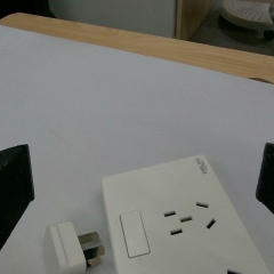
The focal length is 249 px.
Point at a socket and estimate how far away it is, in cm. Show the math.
Pixel: (178, 223)
Endpoints: (109, 236), (236, 213)
Size in the image = sqrt((236 - 109)^2 + (236 - 213)^2) = 129 px
True size ≈ 8.5 cm
Distance = focal length * true size / size in the image = 249 * 8.5 / 129 = 16.4 cm
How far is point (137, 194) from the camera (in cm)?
18.0
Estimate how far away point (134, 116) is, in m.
0.27
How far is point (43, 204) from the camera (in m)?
0.21
